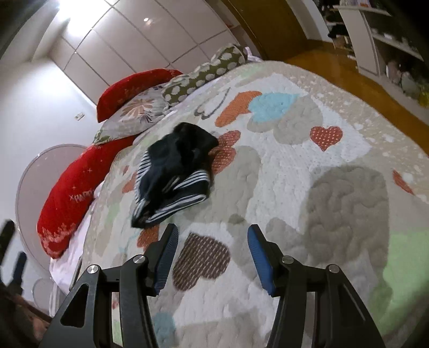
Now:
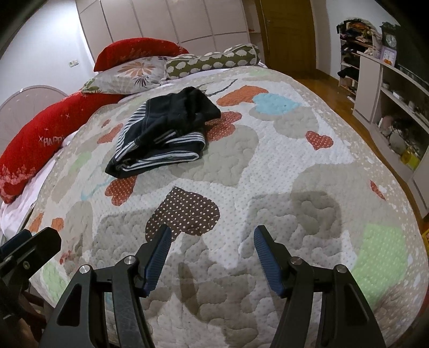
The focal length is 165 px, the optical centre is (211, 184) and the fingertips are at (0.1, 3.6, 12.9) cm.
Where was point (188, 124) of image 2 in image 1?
[187, 167]
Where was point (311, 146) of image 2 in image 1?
[318, 148]
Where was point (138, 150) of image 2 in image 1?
[152, 203]
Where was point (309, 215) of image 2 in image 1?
[320, 243]
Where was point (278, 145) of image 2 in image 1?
[281, 159]
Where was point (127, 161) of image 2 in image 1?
[147, 214]
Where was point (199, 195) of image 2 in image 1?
[211, 238]
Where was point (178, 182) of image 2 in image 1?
[193, 226]
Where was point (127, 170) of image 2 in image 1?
[149, 221]
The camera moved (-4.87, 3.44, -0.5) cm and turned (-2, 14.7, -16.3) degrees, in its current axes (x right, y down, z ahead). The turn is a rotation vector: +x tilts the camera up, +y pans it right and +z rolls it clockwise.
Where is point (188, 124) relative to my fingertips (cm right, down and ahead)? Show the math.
Same point in image 1: (187, 167)
Lens distortion: small
Corrected for the turn = (187, 167) rotated by (2, -14.7, 16.3) degrees = (149, 147)
Parallax in x = 149 - 188 = -39 px
Pixels from centre = 149 - 211 = -62 px
Depth = (focal length × move right - pixels from centre × move ahead) / parallax = (165 × (-4.87) - (-62) × (-0.5)) / (-39) = (-803.55 - 31) / (-39) = -834.55 / (-39) = 21.4 cm
Right of the camera ≈ -3.2 cm
Down from the camera ≈ -8.2 cm
Offset = (right, down, depth) - fingertips = (-3.2, -8.2, 21.4) - (0.1, 3.6, 12.9) = (-3.3, -11.8, 8.5) cm
Is that point where the fingertips would close? no
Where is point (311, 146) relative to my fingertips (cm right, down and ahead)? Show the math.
Same point in image 1: (318, 148)
Lens distortion: noticeable, but triangulation still works here
Corrected for the turn = (318, 148) rotated by (2, -14.7, 16.3) degrees = (272, 169)
Parallax in x = 272 - 311 = -39 px
Pixels from centre = 272 - 211 = 61 px
Depth = (focal length × move right - pixels from centre × move ahead) / parallax = (165 × (-4.87) - 61 × (-0.5)) / (-39) = (-803.55 - (-30.5)) / (-39) = -773.05 / (-39) = 19.8 cm
Right of the camera ≈ 14.1 cm
Down from the camera ≈ -5.4 cm
Offset = (right, down, depth) - fingertips = (14.1, -5.4, 19.8) - (0.1, 3.6, 12.9) = (14.0, -9.0, 6.9) cm
Is that point where the fingertips would close? no
